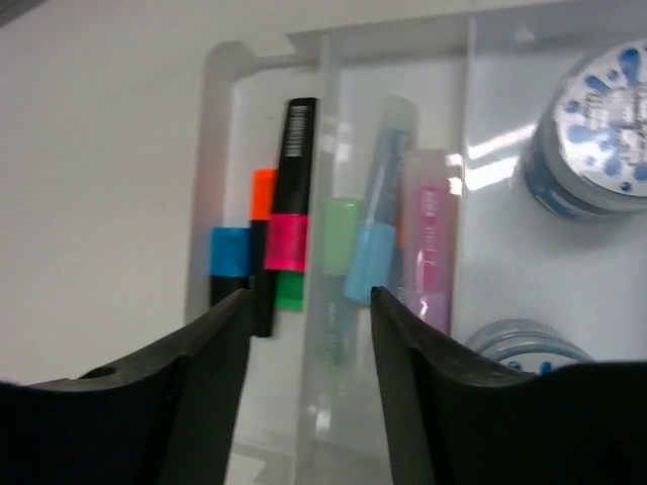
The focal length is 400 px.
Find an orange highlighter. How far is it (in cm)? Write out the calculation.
Location: (264, 179)
Edges: (263, 169), (263, 336)
Span in the image = 336 − 169 = 167 px
Actual span ≈ 10.4 cm
Distance = focal length × actual span / span in the image = 400 × 10.4 / 167 = 24.9 cm
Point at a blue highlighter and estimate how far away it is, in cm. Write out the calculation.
Location: (369, 272)
Edges: (362, 303), (404, 99)
Span in the image = √((404 − 362)² + (303 − 99)²) = 208 px
Actual span ≈ 12.2 cm
Distance = focal length × actual span / span in the image = 400 × 12.2 / 208 = 23.5 cm
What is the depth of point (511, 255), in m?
0.217
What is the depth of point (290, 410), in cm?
25.4
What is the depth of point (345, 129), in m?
0.248
